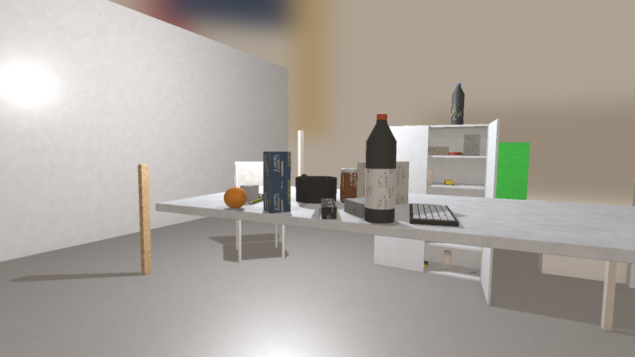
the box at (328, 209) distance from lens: 3.4 ft
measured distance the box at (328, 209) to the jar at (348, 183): 1.1 ft
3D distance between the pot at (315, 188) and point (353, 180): 0.5 ft
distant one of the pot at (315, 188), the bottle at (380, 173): the pot
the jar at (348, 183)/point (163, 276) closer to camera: the jar at (348, 183)
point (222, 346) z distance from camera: 5.6 ft
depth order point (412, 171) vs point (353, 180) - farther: point (412, 171)
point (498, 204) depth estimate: 4.5 ft
